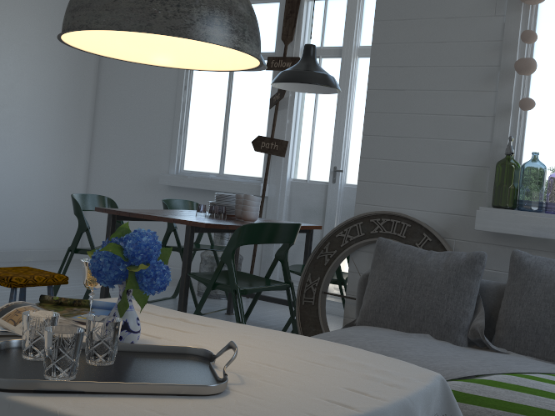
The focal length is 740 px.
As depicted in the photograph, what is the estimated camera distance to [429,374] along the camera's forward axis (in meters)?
2.24

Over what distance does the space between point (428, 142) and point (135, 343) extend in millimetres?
2816

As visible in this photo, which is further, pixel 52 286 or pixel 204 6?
pixel 52 286

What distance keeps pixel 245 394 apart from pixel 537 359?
2.14 metres

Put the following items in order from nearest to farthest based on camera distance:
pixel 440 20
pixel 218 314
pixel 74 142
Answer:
pixel 440 20 → pixel 218 314 → pixel 74 142

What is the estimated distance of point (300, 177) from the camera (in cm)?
789

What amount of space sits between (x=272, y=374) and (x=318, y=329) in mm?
2687

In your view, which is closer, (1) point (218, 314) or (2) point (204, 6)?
(2) point (204, 6)

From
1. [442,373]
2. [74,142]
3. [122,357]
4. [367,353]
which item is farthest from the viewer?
[74,142]

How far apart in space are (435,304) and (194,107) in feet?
18.4

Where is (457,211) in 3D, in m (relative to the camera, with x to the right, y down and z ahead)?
(1.07, 0.02, 4.39)

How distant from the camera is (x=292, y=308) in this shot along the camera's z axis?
16.7 feet

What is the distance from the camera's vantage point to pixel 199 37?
6.35 feet

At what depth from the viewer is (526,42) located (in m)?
4.06

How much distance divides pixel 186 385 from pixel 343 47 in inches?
244

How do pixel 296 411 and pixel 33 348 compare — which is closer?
pixel 296 411

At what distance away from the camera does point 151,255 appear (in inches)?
83.4

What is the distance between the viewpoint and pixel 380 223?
181 inches

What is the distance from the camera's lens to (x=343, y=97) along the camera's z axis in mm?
7531

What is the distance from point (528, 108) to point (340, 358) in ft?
7.71

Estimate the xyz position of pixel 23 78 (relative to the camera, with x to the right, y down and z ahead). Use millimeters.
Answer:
(-2987, -1522, 8730)

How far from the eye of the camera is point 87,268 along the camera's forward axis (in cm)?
247

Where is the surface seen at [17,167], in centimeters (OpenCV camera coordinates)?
(-308, -48, 879)
